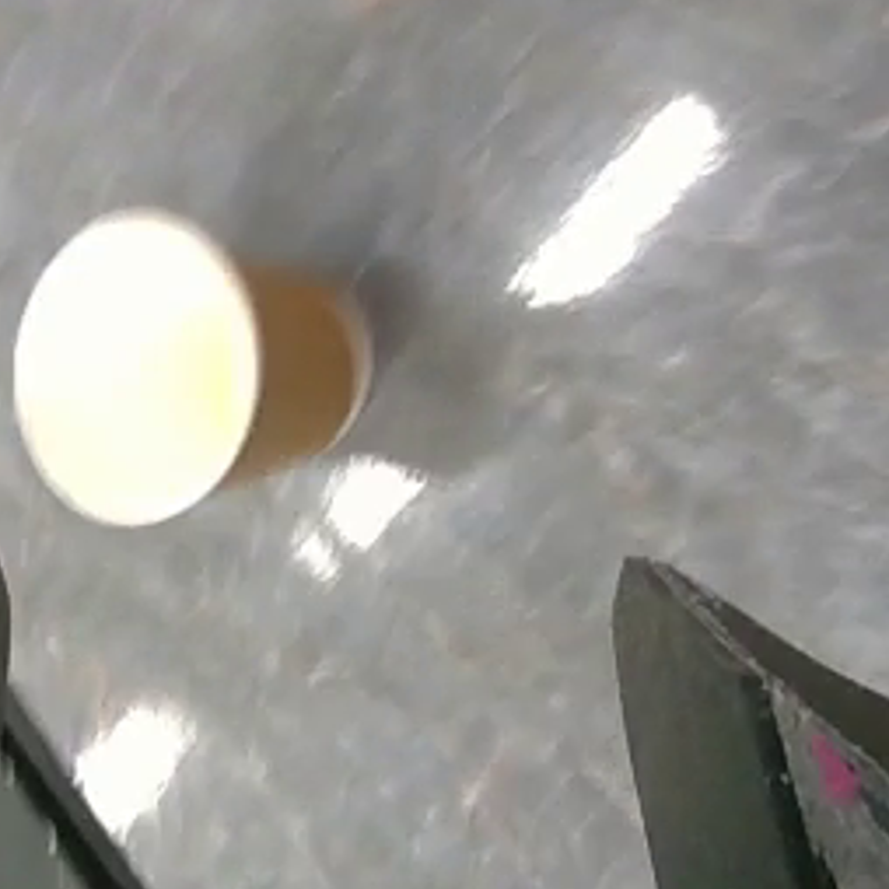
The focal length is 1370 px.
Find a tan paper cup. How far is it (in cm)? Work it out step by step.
Position in the image: (183, 372)
Edge pixels: (120, 522), (235, 259)
Span in pixels = √((235 − 120)² + (522 − 259)²) = 287 px
Actual span ≈ 8.6 cm
Distance = focal length × actual span ÷ span in pixels = 1370 × 8.6 ÷ 287 = 41.1 cm
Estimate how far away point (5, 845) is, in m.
0.559
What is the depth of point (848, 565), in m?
0.389
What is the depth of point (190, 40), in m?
0.503
